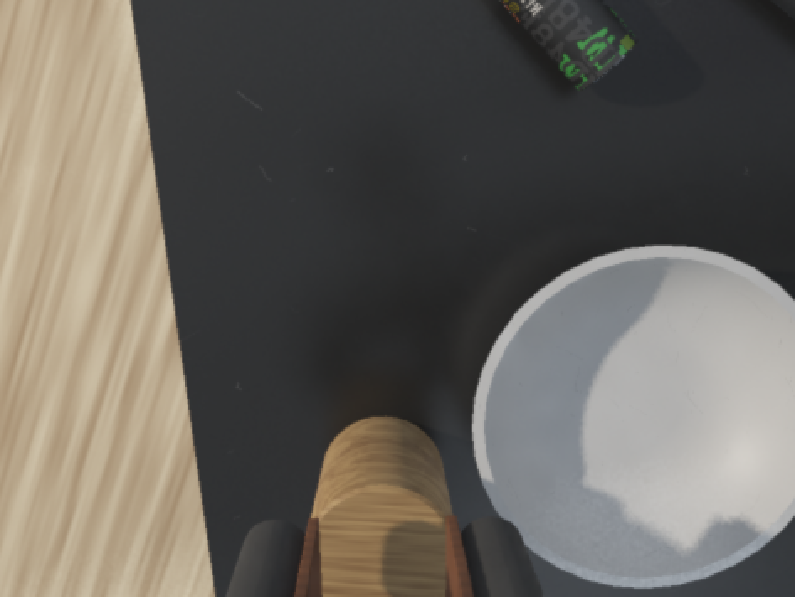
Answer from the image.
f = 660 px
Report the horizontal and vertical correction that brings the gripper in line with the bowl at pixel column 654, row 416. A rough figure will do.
Right 8 centimeters and up 1 centimeter
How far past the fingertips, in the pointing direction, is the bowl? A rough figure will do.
Approx. 6 centimeters
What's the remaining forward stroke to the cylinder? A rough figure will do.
Approx. 2 centimeters
